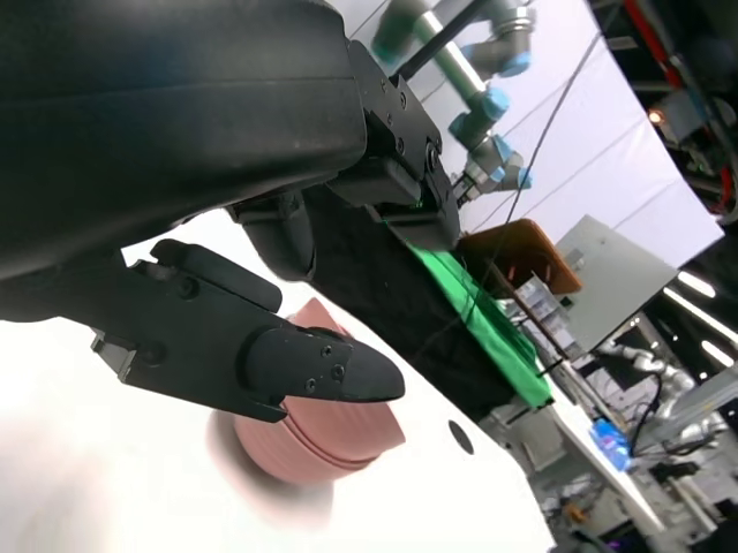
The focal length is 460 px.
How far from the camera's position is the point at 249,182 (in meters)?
0.073

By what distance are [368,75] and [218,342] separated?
0.072 metres

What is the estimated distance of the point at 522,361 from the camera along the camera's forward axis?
3.596 ft

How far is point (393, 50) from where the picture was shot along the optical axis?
1.448m

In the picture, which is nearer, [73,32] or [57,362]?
[73,32]

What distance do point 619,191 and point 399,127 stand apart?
2.556m

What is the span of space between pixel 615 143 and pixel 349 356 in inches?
98.71

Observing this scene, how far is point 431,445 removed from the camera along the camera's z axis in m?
0.585

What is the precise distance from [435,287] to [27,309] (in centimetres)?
95.5

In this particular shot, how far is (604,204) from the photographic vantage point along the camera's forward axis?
234.1cm

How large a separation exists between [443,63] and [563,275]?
67.1 cm

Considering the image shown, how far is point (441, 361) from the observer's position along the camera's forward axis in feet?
3.486

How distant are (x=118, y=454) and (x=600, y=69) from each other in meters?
2.450

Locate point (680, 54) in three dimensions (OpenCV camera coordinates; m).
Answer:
(2.010, -1.462, 2.976)

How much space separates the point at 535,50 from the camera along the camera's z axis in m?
2.050

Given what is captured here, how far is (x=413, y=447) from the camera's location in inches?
21.21

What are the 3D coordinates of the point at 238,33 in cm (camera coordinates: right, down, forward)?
(-2.1, -3.7, 6.8)

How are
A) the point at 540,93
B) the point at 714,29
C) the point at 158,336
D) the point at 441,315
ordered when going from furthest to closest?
the point at 714,29
the point at 540,93
the point at 441,315
the point at 158,336

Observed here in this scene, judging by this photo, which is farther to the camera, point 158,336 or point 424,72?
point 424,72

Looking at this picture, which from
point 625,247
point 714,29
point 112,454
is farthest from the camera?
point 714,29

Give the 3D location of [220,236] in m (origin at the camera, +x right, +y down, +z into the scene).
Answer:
(-0.175, -0.045, 0.518)

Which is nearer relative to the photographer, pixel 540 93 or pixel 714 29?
pixel 540 93

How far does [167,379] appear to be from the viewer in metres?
0.090
